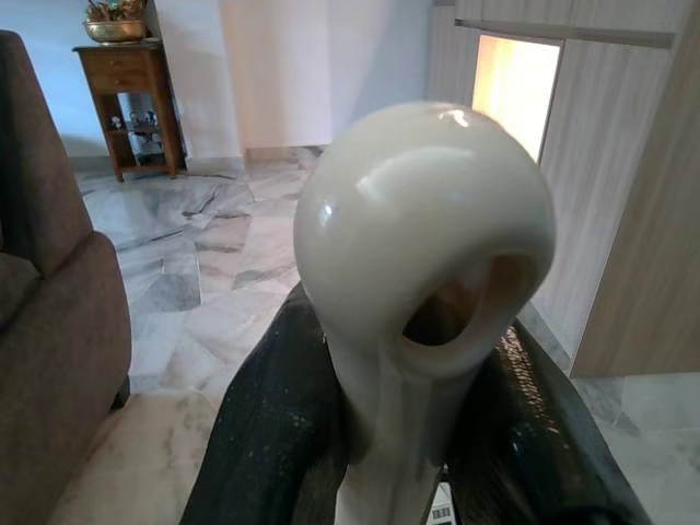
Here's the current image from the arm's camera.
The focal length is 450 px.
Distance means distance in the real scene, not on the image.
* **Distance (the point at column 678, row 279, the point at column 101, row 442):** 55.7 inches
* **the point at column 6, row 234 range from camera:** 30.8 inches
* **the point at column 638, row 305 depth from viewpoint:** 42.3 inches
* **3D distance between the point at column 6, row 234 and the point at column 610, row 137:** 48.6 inches
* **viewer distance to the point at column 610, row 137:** 39.2 inches
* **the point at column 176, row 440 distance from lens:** 41.1 inches
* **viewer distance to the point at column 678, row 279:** 41.2 inches
